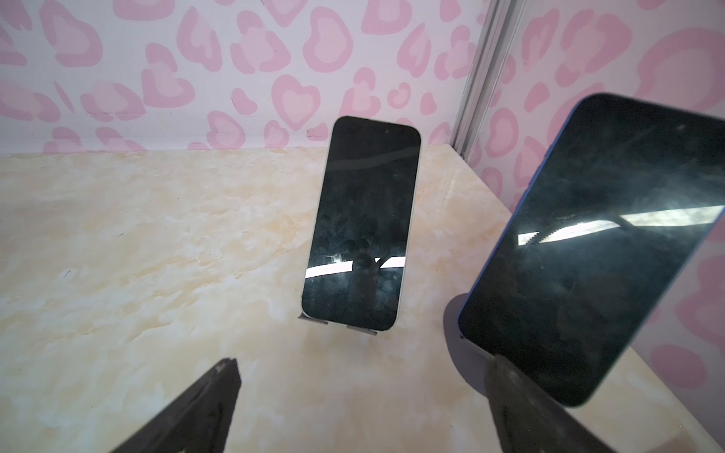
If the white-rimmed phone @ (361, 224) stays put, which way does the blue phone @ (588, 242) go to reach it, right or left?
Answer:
left
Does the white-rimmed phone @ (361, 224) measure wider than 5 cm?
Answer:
yes
